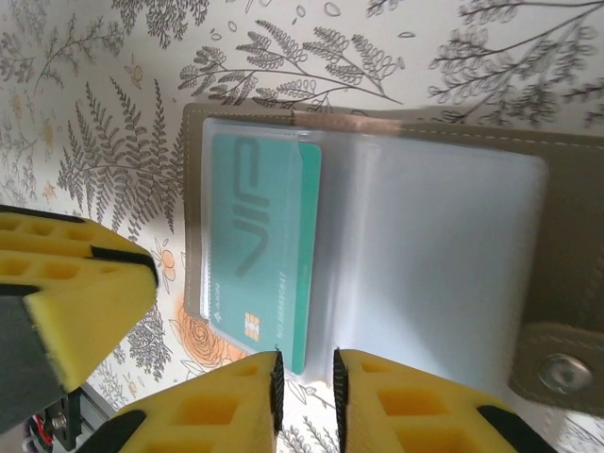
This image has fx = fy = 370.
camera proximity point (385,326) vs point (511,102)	point (511,102)
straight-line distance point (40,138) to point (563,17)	32.6 centimeters
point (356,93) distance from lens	12.4 centimeters
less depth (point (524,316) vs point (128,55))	point (524,316)
